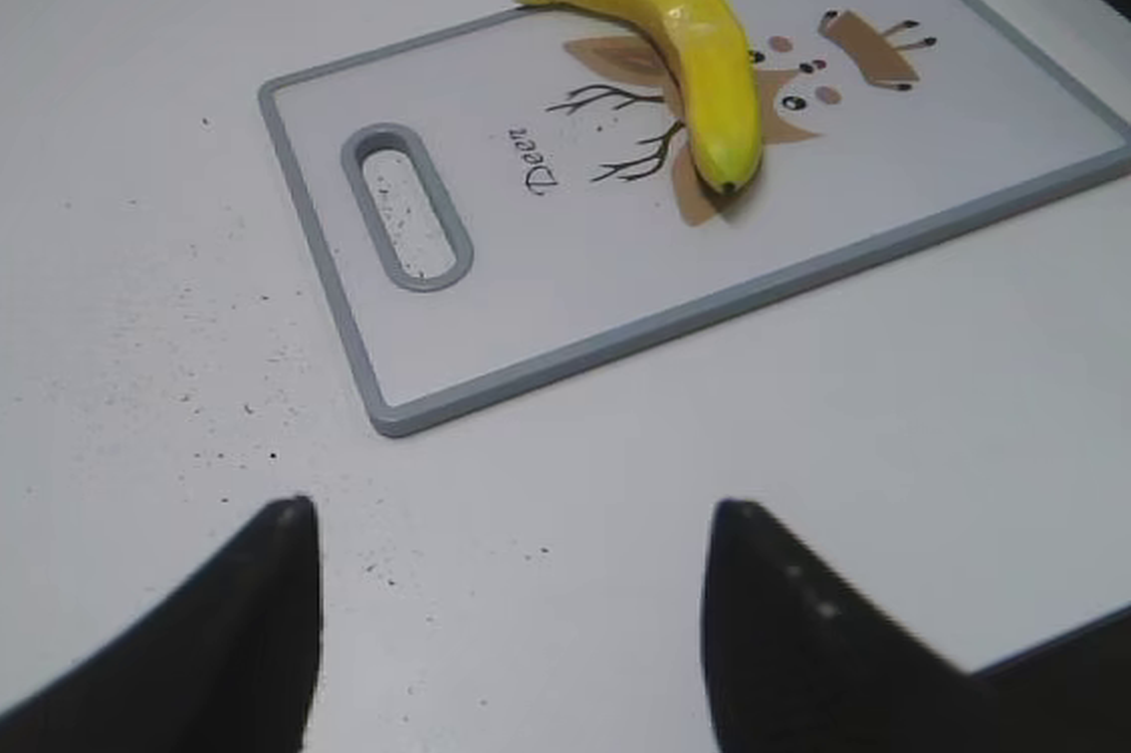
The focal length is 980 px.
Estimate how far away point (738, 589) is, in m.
0.103
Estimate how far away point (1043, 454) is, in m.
0.358
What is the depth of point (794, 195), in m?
0.430
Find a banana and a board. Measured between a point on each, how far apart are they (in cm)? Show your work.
Banana: pixel (680, 29), depth ≈ 45.4 cm
Board: pixel (509, 290), depth ≈ 41.3 cm
Difference in the image plane ≈ 14.4 cm
Depth difference = 45.4 − 41.3 = 4.1 cm
Straight-line distance = √(difference in the image plane² + depth difference²) = √(14.4² + 4.1²) = 15.0 cm
